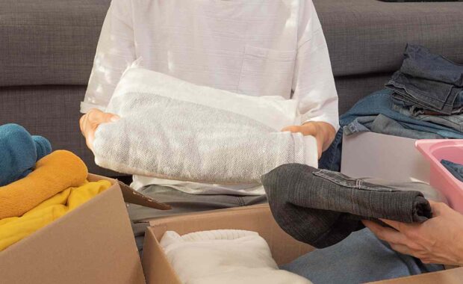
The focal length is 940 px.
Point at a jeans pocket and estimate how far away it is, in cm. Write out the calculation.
Pixel: (350, 181)
Edges: (312, 173), (396, 190)
Apparent size = √((396 - 312)² + (190 - 173)²) = 86 px
Actual size ≈ 12.2 cm
Distance = focal length × actual size / apparent size = 940 × 12.2 / 86 = 133.3 cm
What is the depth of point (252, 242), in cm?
148.2
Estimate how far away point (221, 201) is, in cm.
176.3
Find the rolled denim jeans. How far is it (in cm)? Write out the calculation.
Pixel: (334, 204)
Edges: (267, 198), (430, 210)
Apparent size = √((430 - 267)² + (210 - 198)²) = 163 px
Actual size ≈ 23.6 cm
Distance = focal length × actual size / apparent size = 940 × 23.6 / 163 = 136.1 cm
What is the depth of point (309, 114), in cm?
193.0
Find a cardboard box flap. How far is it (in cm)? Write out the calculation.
Pixel: (131, 193)
Edges: (89, 173), (168, 209)
Apparent size = √((168 - 89)² + (209 - 173)²) = 87 px
Actual size ≈ 13.9 cm
Distance = focal length × actual size / apparent size = 940 × 13.9 / 87 = 150.2 cm
